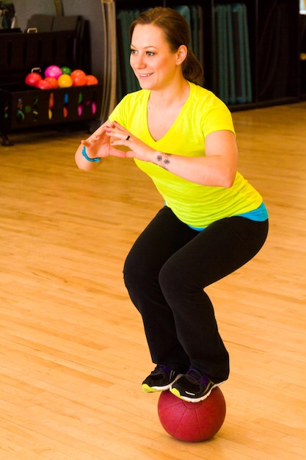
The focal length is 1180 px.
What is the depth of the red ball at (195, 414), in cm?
316.0
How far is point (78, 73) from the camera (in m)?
10.050
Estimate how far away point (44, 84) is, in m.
9.790
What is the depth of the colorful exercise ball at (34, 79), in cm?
985.1
